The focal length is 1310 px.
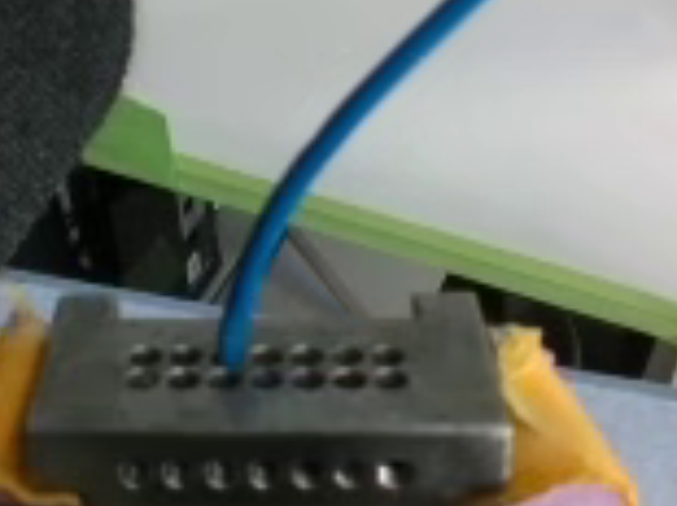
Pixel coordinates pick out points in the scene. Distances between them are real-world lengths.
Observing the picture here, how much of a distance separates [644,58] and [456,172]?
10.0 cm

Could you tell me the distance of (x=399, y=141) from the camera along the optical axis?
0.500m

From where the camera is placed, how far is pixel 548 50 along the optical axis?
0.432 meters

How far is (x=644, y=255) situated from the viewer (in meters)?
0.483

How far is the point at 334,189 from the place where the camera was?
1.772 ft

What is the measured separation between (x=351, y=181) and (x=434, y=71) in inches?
3.15

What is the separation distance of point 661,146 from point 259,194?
188 millimetres

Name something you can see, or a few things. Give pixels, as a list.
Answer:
- cable (447, 10)

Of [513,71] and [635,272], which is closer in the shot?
[513,71]

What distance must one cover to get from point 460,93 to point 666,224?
0.084 m

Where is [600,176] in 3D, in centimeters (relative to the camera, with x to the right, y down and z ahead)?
(9.1, -2.7, 46.3)

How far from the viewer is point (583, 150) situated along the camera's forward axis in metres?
0.458

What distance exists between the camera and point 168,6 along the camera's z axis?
0.518 meters

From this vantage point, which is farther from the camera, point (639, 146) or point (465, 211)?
point (465, 211)

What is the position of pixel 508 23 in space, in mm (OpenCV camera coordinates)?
(56, -75, 433)

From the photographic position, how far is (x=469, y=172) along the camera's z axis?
0.493 m

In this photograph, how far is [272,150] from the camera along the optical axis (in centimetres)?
54.2
